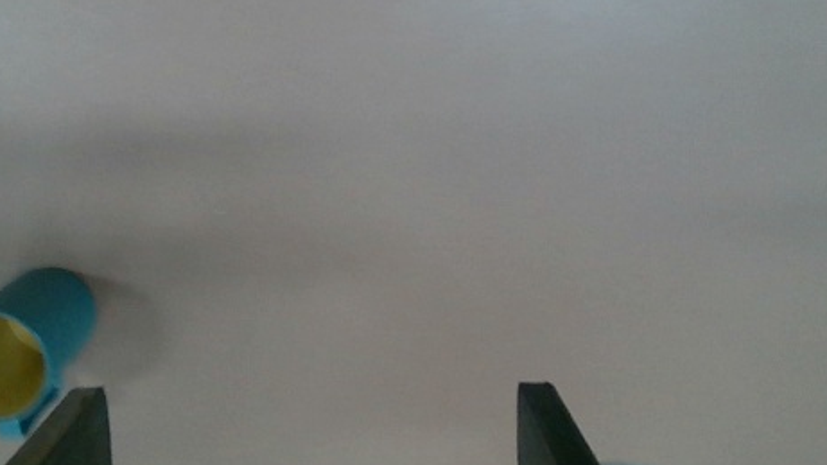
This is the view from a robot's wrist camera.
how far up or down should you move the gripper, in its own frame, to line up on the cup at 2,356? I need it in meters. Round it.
0.14 meters down
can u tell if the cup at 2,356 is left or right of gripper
Left
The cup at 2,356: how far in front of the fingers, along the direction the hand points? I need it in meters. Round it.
~0.34 meters
